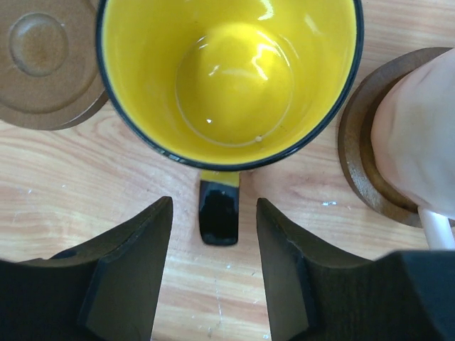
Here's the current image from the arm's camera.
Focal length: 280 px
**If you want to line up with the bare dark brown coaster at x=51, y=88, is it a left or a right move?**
For the bare dark brown coaster at x=51, y=88, it's left.

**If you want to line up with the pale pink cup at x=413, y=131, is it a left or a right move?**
For the pale pink cup at x=413, y=131, it's right.

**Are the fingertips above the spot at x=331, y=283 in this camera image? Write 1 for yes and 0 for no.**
1.

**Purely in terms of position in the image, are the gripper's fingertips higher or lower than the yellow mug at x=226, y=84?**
The gripper's fingertips are lower in the image.

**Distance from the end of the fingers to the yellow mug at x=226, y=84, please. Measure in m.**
The gap is 0.077 meters.

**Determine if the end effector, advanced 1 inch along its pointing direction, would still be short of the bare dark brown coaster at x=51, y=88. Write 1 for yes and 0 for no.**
1

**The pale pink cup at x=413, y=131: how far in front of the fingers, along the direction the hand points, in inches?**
Roughly 0.3 inches.

